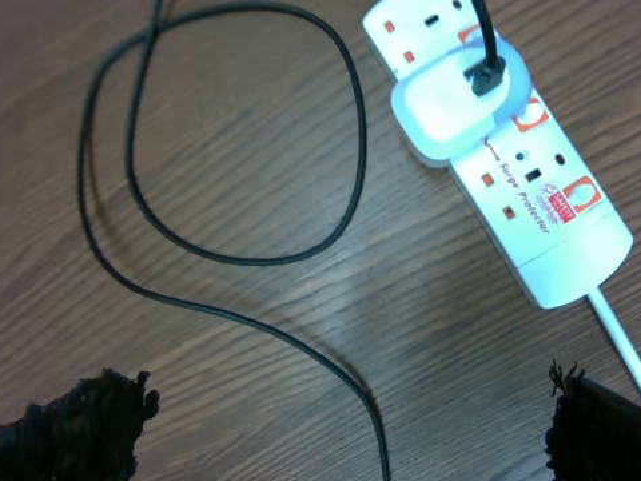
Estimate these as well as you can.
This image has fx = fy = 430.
Input: Compute the depth of pixel column 582, row 193 in camera coordinates. Answer in centimeters.
Output: 23 cm.
Input: Tell me the distance from the viewpoint to pixel column 550, row 79. Answer in centimeters.
Output: 26 cm.
Input: Please tell me the depth of pixel column 175, row 229 as seen from the camera. Answer in centimeters.
Output: 31 cm.
Input: Please tell me whether pixel column 582, row 342 or pixel column 67, row 227 is farther from the camera.
Output: Pixel column 67, row 227.
Input: Let me know the depth of pixel column 629, row 31. Answer in centimeters.
Output: 25 cm.
Input: How far is pixel column 582, row 342 to pixel column 546, row 90? Answer in centimeters.
Output: 16 cm.
Input: Less than 50 cm between the lens and pixel column 546, row 90? Return a boolean.
Output: True
